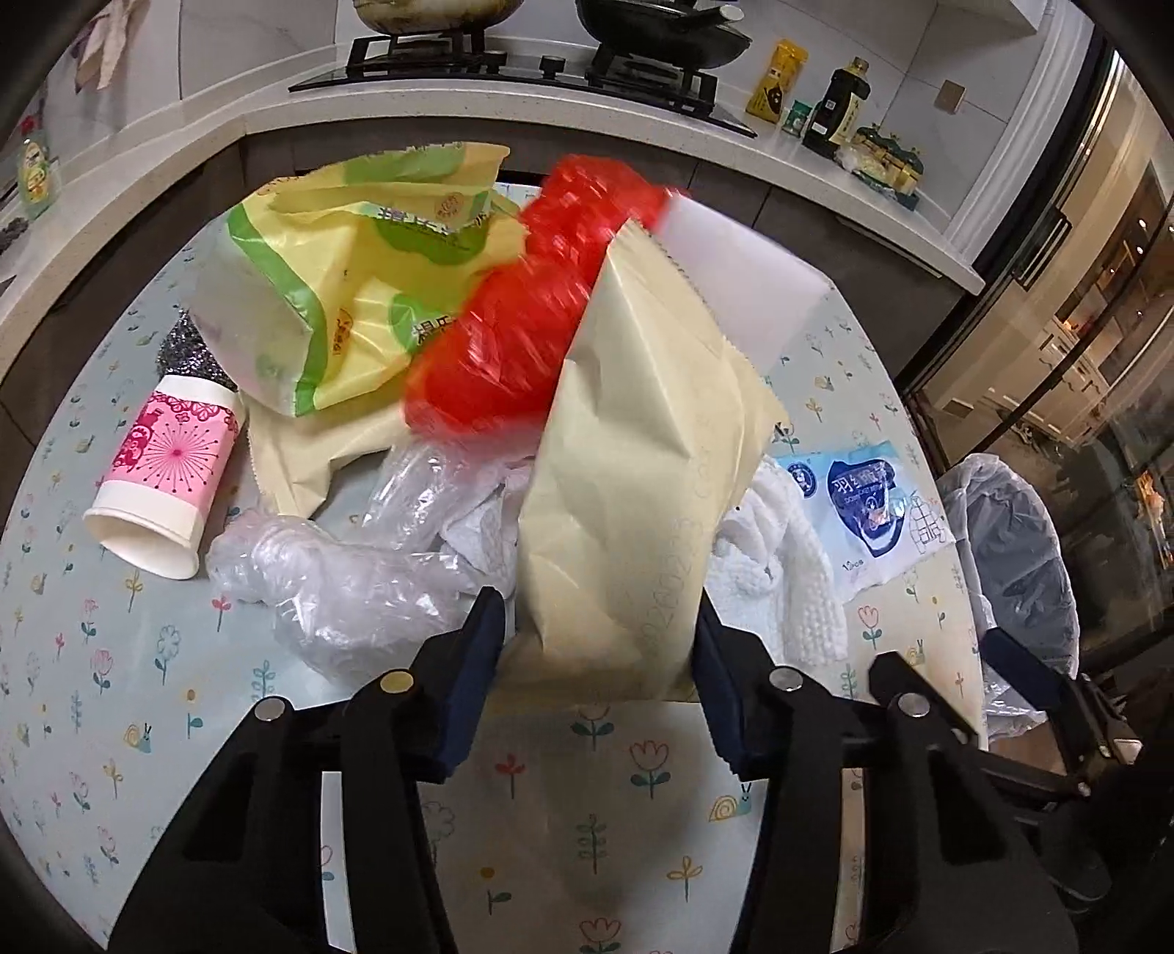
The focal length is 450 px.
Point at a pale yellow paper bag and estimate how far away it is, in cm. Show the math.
Position in the image: (639, 455)
Opposite edges: (540, 447), (721, 516)
Size in pixels = sqrt((721 - 540)^2 + (516 - 447)^2) = 194 px
Actual size ≈ 4.8 cm
Depth = focal length * actual size / size in pixels = 450 * 4.8 / 194 = 11.1 cm
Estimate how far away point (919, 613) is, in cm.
20.4
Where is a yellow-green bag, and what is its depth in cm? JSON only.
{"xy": [353, 272], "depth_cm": 13.3}
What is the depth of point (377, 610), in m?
0.12
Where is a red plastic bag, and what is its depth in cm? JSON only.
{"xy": [513, 330], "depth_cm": 12.4}
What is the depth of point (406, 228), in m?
0.14
